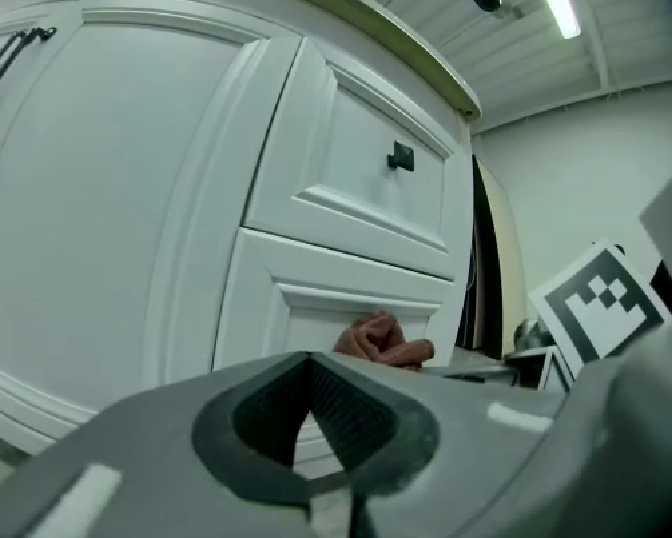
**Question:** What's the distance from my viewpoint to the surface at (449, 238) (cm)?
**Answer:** approximately 27.4 centimeters

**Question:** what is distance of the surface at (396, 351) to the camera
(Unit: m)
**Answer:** approximately 0.145 meters

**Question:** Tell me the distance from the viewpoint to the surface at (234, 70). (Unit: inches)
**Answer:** approximately 4.3 inches

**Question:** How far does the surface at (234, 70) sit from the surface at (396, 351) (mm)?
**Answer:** approximately 265 millimeters

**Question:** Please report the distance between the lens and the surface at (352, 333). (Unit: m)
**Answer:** approximately 0.156 meters

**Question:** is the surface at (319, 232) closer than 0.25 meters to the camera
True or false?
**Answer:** true

